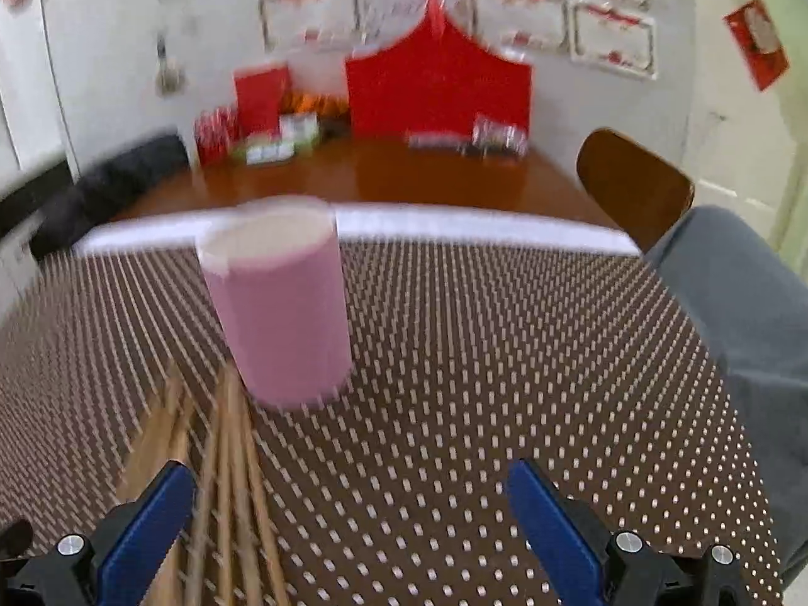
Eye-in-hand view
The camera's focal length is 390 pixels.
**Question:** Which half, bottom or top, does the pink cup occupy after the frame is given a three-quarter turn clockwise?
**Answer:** bottom

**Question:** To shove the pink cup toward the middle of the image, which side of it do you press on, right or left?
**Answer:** left

